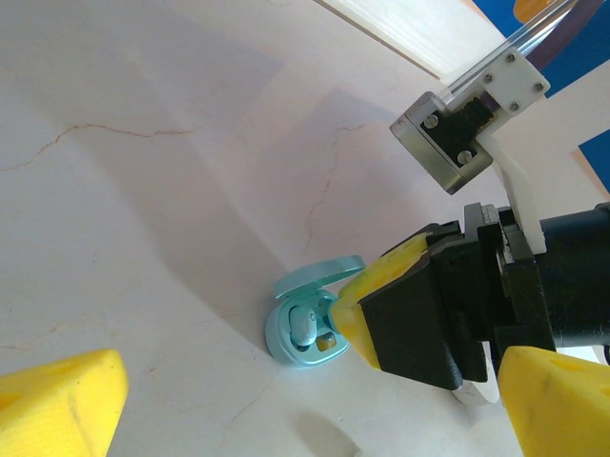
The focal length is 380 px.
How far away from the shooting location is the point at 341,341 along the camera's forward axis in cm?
20.7

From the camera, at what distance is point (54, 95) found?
0.191 metres

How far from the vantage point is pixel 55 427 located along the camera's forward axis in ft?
0.230

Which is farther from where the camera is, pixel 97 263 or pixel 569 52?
pixel 569 52

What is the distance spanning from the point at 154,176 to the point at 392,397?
205mm

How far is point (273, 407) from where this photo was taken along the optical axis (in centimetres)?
19.1

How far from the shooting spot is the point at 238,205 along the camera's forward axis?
24.0 centimetres

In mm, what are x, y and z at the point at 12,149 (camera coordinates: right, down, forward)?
(-131, -35, 166)

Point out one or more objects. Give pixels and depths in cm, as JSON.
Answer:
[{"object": "light blue charging case", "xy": [287, 344], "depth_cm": 19.2}, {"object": "metal frame post", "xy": [448, 143], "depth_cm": 14.7}]

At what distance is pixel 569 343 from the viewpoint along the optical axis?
148 mm

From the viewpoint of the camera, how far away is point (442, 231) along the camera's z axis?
7.59 inches

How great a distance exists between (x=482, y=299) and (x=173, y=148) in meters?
0.187

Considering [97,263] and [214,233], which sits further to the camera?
[214,233]

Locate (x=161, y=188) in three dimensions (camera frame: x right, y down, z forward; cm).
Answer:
(-8.0, -2.2, 20.8)

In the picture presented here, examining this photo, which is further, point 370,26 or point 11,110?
point 370,26

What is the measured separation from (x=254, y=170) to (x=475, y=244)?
0.162m

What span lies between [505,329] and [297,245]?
15.0 cm

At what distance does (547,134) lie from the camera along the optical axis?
70.3cm
